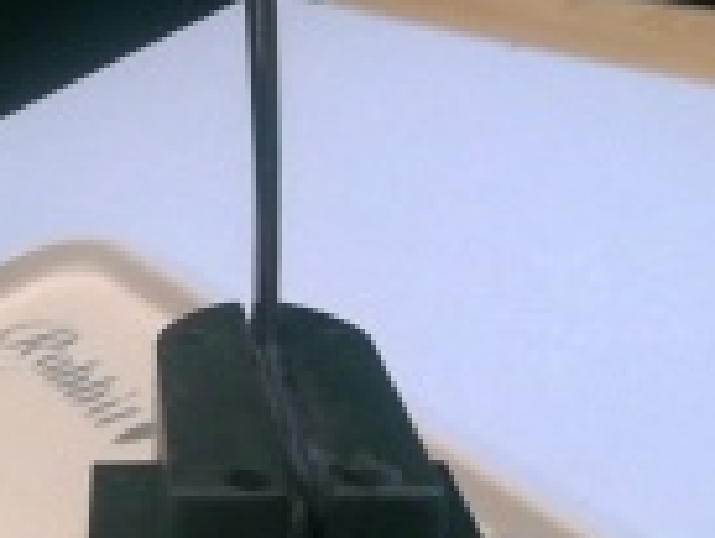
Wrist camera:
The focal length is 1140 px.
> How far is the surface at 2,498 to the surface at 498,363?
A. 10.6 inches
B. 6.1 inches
B
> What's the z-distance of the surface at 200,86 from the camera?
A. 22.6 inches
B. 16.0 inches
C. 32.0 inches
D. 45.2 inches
A
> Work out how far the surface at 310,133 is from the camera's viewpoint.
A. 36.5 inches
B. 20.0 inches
B
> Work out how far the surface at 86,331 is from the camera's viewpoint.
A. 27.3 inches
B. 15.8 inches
B
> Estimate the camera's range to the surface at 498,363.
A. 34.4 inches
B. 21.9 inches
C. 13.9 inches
C
